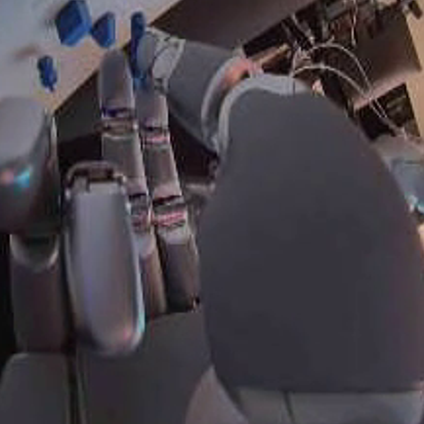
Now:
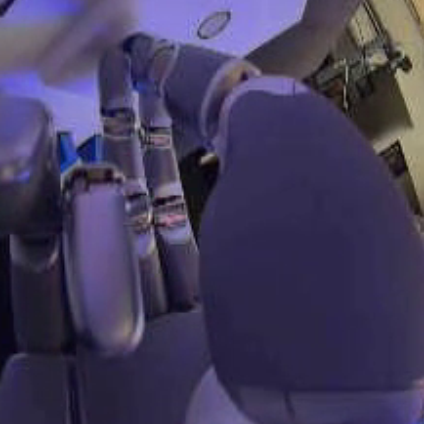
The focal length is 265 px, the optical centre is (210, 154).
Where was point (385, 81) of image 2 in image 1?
[394, 22]
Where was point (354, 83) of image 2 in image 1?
[362, 20]
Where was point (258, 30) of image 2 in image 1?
out of view
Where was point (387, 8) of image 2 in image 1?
out of view
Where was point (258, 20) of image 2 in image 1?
out of view
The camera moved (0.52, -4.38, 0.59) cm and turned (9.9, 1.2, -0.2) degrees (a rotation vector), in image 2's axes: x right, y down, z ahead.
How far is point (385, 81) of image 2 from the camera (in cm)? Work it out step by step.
Same point in image 1: (394, 22)
Lens distortion: too large to triangulate
Depth ≈ 120.0 cm
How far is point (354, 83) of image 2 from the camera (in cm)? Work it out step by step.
Same point in image 1: (362, 20)
Lens distortion: too large to triangulate
Depth ≈ 128.6 cm
